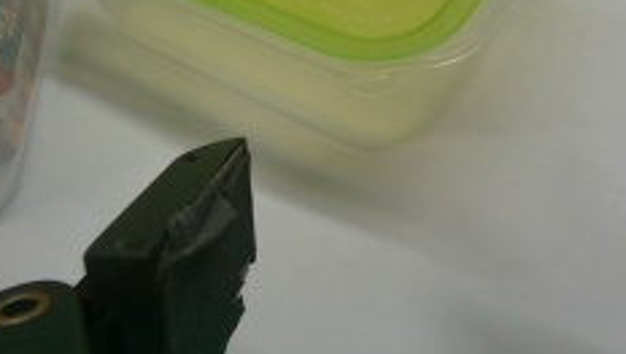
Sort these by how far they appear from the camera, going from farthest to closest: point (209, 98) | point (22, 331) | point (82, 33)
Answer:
1. point (82, 33)
2. point (209, 98)
3. point (22, 331)

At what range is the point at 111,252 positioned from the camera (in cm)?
7.0

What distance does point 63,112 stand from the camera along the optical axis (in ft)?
0.66

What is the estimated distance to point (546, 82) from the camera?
0.566ft

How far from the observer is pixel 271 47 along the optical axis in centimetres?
20.0

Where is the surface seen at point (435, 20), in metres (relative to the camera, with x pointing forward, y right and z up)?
(0.123, 0.027, 0.034)

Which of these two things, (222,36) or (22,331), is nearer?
(22,331)

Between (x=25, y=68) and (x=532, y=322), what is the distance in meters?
0.18

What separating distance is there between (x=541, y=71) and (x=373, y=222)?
73 millimetres

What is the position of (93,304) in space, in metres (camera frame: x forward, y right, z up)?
(0.072, -0.025, -0.014)

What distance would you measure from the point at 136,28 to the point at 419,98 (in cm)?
10.7

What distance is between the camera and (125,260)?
0.07 metres

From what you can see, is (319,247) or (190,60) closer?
(319,247)

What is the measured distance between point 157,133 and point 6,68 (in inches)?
2.60

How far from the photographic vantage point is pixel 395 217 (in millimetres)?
157

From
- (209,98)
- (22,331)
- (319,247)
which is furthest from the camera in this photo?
(209,98)

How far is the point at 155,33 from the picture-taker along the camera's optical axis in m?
0.21

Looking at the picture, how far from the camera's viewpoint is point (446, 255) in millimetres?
149

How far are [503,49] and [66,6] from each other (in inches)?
6.37

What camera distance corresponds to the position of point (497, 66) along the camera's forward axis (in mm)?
179

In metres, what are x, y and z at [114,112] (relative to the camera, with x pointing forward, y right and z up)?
(0.196, -0.062, 0.021)

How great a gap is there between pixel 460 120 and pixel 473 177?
2.0 centimetres

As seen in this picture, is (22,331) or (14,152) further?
(14,152)
